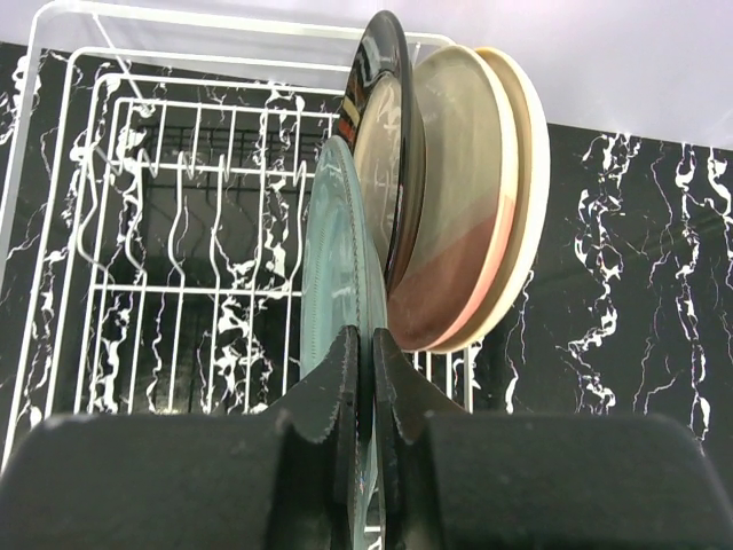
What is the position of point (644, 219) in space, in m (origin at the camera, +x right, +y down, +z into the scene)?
(0.284, -0.063, 0.463)

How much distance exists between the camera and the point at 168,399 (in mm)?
379

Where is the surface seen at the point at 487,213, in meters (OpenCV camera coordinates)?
(0.061, -0.035, 0.236)

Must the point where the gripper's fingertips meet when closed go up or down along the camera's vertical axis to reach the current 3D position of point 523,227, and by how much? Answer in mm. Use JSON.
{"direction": "up", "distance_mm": 46}

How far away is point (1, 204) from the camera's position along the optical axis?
14.24 inches

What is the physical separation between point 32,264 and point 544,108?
49.9 cm

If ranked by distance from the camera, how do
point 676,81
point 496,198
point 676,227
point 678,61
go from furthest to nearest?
point 676,227 > point 676,81 > point 678,61 > point 496,198

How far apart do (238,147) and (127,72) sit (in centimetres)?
12.8

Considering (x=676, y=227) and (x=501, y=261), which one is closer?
(x=501, y=261)

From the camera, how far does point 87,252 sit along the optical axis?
1.293ft

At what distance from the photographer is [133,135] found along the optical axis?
1.369 feet

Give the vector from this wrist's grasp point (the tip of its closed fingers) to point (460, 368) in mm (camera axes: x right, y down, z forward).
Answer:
(85, 62, 265)

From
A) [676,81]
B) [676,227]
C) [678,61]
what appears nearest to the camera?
[678,61]

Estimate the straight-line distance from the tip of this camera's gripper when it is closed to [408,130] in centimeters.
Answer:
10.3

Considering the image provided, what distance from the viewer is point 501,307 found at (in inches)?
9.79

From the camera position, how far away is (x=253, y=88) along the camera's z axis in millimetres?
438

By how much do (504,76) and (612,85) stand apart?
0.712 ft

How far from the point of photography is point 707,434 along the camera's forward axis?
0.429 metres

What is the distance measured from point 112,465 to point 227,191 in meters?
0.414

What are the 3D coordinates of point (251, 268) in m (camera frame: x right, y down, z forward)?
(-0.109, -0.010, 0.408)

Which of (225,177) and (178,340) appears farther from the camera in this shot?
(225,177)

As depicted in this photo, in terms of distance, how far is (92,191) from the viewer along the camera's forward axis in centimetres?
40.4

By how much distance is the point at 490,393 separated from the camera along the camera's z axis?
413 mm

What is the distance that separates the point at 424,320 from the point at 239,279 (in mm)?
194

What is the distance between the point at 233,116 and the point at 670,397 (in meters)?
0.502

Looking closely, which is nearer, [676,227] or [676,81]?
[676,81]

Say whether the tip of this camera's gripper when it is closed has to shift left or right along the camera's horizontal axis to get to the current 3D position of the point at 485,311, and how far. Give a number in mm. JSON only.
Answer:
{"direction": "right", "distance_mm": 66}
